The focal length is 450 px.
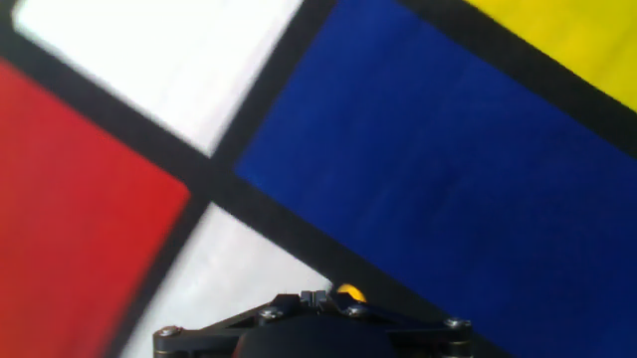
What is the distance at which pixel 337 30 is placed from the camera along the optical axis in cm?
30.7

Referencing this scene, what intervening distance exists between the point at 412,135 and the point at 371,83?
0.046 m

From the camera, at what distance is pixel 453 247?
0.309 m

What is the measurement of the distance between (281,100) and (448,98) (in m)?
0.114

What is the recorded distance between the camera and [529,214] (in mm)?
306

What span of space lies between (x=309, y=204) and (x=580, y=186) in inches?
7.23

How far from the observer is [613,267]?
0.305m

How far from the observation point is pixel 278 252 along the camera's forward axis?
0.314 m

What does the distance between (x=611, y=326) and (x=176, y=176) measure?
1.035ft

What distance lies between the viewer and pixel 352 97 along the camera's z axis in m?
0.308

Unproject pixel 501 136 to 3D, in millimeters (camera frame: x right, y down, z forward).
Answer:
(121, -26, 305)

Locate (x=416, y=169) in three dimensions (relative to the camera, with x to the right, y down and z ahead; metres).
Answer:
(0.065, -0.004, 0.308)

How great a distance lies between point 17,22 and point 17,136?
8.0 centimetres

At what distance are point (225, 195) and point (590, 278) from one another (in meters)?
0.256

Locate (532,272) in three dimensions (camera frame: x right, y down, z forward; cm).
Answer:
(14.4, 6.7, 30.7)

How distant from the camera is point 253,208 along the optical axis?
0.314 m

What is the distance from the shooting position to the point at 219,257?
1.036 feet

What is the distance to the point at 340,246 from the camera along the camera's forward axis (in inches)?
12.28
